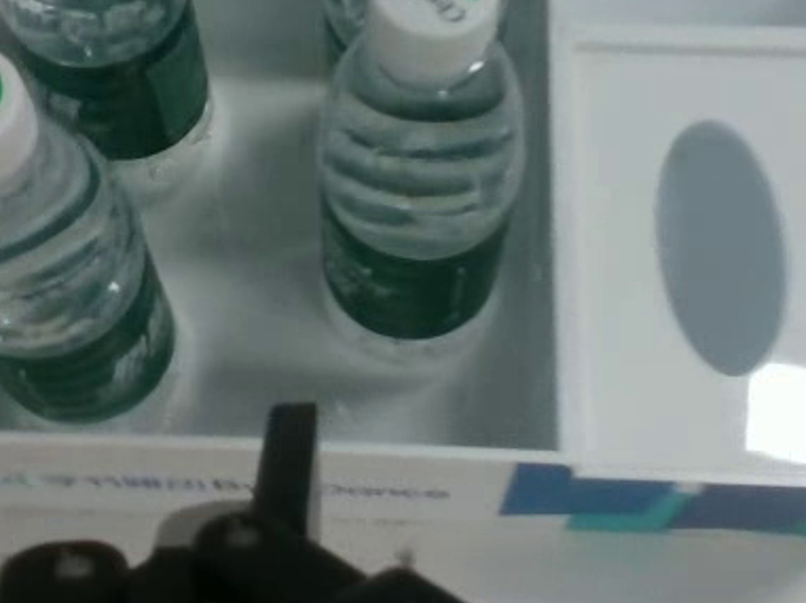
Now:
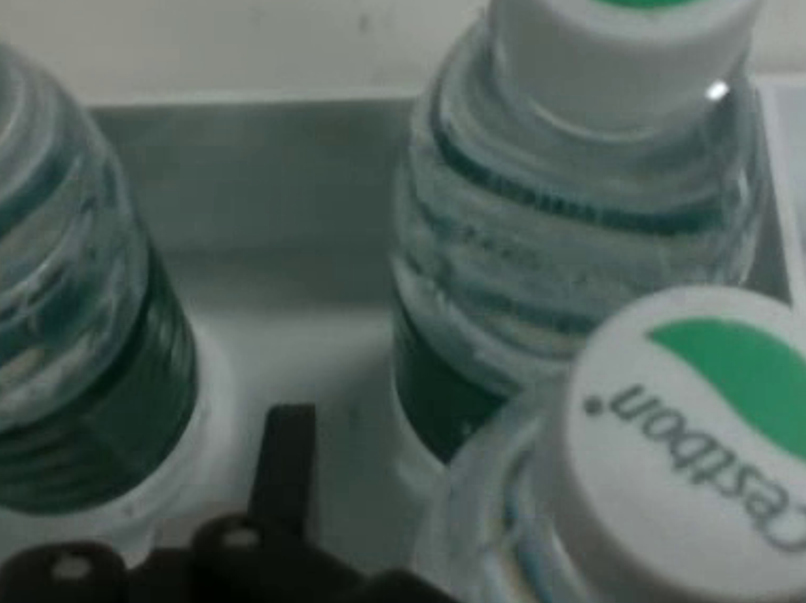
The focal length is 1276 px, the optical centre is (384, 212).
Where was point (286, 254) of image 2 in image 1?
[265, 46]
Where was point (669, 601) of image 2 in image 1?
[407, 44]
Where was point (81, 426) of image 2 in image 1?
[144, 79]
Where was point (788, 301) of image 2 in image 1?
[547, 44]
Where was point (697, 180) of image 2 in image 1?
out of view
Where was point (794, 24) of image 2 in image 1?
out of view
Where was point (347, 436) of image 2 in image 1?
[296, 154]
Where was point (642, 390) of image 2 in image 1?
out of view
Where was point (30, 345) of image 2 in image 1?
[126, 9]
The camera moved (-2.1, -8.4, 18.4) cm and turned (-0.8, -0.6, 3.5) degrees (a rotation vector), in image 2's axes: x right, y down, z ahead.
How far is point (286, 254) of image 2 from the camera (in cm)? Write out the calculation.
Same point in image 1: (265, 46)
Lens distortion: small
Without the rotation = (265, 46) rotated by (0.8, 0.6, -3.5) degrees = (268, 35)
Disparity in y = 35 − 254 = -219 px
Pixels from centre = 35 − 212 = -177 px
Depth = (focal length × move down − pixels from centre × move ahead) / disparity = (1276 × (-8.4) − (-177) × 18.4) / (-219) = (-10718.4 − (-3256.8)) / (-219) = -7461.6 / (-219) = 34.1 cm
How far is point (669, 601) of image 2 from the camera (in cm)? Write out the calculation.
Same point in image 1: (407, 44)
Lens distortion: small
Without the rotation = (407, 44) rotated by (0.8, 0.6, -3.5) degrees = (410, 24)
Disparity in y = 24 − 601 = -577 px
Pixels from centre = 24 − 212 = -188 px
Depth = (focal length × move down − pixels from centre × move ahead) / disparity = (1276 × (-8.4) − (-188) × 18.4) / (-577) = (-10718.4 − (-3459.2)) / (-577) = -7259.2 / (-577) = 12.6 cm
